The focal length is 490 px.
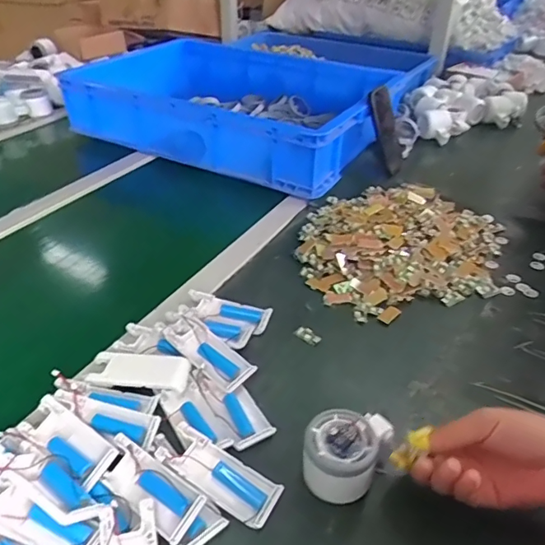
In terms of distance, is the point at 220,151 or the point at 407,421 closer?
the point at 407,421

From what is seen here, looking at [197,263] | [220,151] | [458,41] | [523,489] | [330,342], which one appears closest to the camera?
[523,489]

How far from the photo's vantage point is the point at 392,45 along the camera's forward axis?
128.8 cm

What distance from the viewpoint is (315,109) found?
42.06 inches

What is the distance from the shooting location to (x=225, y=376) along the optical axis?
490 mm

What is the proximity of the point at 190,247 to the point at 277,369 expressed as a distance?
21.94 inches

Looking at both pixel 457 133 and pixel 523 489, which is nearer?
pixel 523 489

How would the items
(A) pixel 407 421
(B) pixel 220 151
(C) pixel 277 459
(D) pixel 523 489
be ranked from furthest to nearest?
(B) pixel 220 151, (A) pixel 407 421, (C) pixel 277 459, (D) pixel 523 489

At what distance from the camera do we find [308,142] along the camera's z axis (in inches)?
29.08

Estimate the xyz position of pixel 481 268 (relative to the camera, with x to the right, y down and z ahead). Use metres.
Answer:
(0.281, -0.005, 0.659)

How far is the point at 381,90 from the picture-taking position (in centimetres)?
80.4

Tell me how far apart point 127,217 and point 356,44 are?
2.654ft

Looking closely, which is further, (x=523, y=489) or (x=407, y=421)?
(x=407, y=421)

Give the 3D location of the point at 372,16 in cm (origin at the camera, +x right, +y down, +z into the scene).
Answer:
(30.5, -78.1, 149.0)

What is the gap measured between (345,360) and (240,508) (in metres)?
0.195

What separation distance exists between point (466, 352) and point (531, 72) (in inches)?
48.11

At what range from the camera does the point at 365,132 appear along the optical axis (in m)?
0.871

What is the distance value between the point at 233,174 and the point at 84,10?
99.0 cm

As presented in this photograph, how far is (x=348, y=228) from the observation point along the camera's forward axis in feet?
2.311

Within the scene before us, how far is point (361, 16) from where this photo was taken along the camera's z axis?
135.0 cm

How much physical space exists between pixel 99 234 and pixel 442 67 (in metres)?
1.000

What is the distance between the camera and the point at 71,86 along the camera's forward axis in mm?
939

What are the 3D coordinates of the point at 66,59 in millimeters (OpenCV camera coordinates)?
(-516, -533, 1225)
